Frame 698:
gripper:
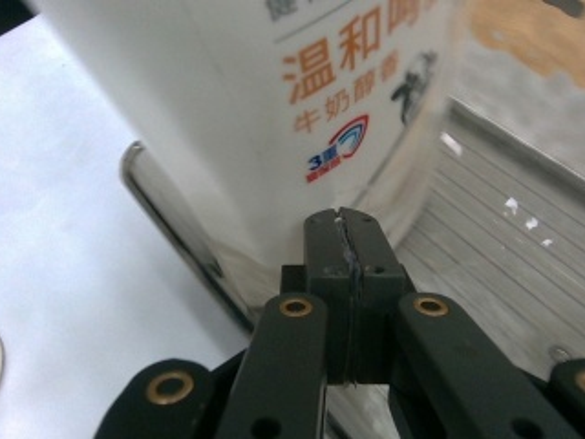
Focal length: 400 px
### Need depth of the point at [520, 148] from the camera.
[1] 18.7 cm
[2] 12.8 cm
[1]

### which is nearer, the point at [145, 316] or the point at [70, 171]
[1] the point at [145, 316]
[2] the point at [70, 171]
[1]

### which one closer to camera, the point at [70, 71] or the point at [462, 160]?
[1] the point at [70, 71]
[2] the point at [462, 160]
[2]

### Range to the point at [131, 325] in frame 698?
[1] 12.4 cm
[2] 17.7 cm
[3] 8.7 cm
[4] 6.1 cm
[2]

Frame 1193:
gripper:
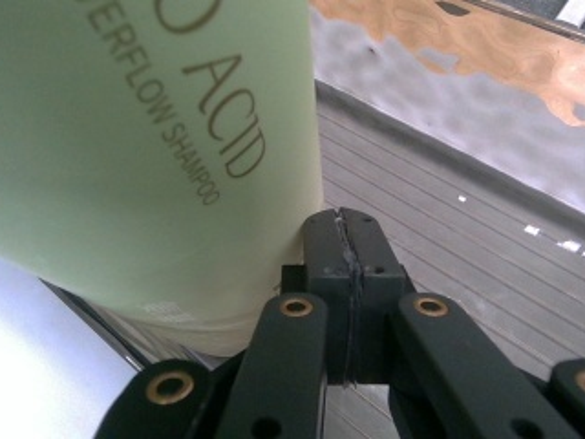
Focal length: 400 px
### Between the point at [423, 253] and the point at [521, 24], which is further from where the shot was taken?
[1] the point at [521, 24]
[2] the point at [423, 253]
[2]

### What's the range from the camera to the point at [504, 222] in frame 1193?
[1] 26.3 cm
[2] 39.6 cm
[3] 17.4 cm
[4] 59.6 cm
[3]

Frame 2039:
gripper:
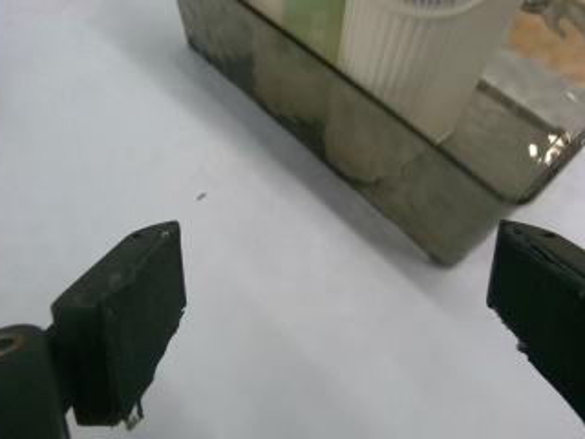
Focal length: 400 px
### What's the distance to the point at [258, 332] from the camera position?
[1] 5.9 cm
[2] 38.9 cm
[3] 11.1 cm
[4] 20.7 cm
[4]

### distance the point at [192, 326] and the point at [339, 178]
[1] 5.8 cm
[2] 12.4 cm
[2]

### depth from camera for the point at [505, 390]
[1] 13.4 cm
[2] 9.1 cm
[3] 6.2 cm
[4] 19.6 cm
[4]

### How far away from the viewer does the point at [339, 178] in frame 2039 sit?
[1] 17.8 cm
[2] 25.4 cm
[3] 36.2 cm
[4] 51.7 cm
[2]

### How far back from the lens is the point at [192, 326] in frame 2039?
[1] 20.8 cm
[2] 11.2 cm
[1]

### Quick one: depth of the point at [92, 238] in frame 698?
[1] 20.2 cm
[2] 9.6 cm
[1]

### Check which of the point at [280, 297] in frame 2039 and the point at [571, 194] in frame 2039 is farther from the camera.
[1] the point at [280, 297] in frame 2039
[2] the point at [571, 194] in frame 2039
[2]

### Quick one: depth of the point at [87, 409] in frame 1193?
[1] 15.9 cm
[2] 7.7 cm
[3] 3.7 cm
[1]

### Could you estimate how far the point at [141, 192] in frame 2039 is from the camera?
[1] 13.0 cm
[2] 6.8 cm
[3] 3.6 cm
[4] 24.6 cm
[4]

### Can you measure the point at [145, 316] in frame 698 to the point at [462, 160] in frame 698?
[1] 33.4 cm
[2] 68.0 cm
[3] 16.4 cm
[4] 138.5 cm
[3]

